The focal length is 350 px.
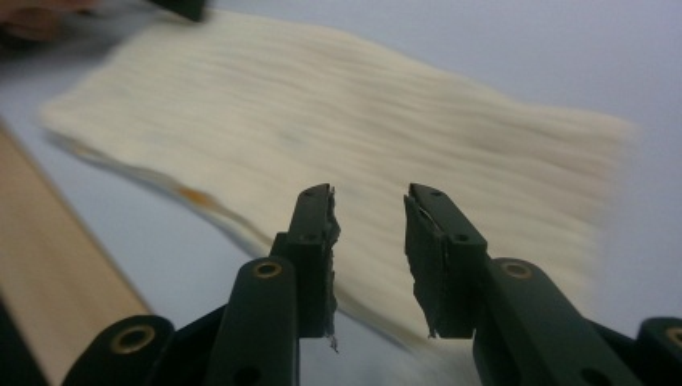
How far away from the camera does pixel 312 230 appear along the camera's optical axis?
8.0cm

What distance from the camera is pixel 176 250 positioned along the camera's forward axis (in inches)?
6.75

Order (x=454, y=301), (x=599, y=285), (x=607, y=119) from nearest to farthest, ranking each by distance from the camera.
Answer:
(x=454, y=301) < (x=599, y=285) < (x=607, y=119)

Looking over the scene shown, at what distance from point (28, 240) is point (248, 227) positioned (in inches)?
4.61

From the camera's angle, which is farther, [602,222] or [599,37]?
[599,37]

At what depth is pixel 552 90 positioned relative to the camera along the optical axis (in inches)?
8.39

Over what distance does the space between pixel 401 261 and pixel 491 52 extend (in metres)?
0.16

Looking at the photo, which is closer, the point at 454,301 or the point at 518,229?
the point at 454,301

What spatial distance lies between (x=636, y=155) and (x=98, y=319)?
0.917 feet

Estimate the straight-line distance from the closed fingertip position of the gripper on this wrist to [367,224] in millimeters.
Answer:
62

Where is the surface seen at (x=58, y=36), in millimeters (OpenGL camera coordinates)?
(-219, 122, -270)

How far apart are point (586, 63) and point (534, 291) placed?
8.93 inches

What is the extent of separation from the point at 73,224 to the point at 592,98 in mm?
303

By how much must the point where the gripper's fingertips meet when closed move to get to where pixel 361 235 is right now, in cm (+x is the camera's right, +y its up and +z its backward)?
(0.1, -1.4, -5.8)

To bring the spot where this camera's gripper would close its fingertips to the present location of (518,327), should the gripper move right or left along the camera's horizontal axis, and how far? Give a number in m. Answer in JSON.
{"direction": "right", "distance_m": 0.020}

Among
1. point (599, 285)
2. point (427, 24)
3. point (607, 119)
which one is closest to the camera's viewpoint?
point (599, 285)

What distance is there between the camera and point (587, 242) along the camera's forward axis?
162mm

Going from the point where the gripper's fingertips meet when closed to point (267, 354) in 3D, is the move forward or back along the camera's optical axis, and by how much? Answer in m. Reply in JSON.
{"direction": "back", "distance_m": 0.063}

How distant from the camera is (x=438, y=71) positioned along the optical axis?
22.8 centimetres

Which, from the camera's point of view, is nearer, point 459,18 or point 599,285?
point 599,285

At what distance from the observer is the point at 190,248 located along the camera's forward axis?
6.76 inches

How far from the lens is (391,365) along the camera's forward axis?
143 millimetres

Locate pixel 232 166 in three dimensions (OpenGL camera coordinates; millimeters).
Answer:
(-61, 15, -197)

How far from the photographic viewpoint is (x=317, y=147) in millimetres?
201

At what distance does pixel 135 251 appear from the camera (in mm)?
172

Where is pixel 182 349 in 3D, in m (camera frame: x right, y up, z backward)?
(-0.027, -0.027, -0.060)

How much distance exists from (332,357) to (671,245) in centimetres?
16.1
